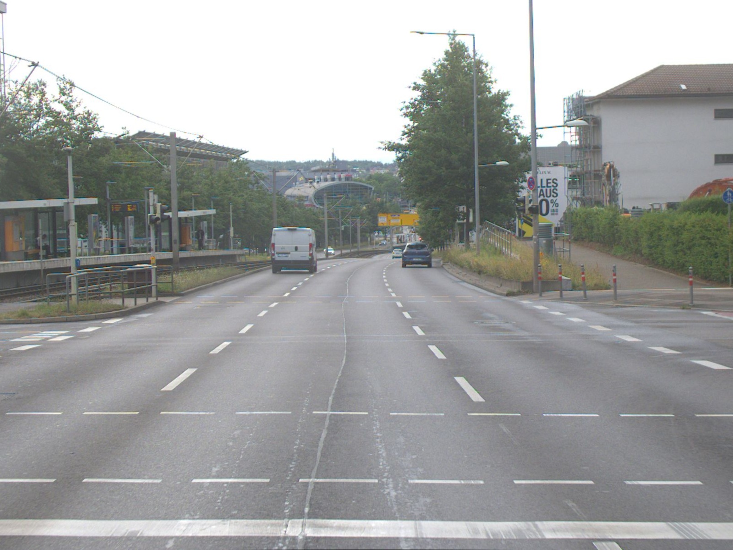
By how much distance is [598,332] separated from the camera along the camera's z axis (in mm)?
27472

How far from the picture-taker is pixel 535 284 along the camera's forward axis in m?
47.1

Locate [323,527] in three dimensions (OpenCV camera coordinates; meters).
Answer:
(-0.24, 1.37, 8.57)

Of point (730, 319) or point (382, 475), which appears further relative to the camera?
point (730, 319)

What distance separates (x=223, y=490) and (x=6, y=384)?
7.80 m

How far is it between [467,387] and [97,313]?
17.9 meters

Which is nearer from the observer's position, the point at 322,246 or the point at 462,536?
the point at 462,536

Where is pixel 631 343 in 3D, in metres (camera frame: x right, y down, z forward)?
(4.19, 1.07, 24.84)

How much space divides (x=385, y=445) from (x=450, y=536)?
3766 mm

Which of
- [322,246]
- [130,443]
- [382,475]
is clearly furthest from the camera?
[322,246]

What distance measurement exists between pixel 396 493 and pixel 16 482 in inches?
97.8

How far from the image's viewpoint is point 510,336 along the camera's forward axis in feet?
87.4

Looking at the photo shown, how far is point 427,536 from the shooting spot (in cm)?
836

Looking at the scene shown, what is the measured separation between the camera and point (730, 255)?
49552 mm

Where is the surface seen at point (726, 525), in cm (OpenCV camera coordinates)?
(203, 140, 886)

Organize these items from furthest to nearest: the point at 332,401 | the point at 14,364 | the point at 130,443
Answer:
1. the point at 14,364
2. the point at 332,401
3. the point at 130,443

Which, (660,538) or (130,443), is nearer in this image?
(660,538)

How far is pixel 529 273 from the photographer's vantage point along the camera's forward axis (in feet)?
158

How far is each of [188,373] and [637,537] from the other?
35.9ft

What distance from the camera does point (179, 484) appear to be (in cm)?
1022

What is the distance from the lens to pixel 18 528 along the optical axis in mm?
8491

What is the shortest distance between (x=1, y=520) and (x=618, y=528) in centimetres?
341

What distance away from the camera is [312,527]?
28.4 ft
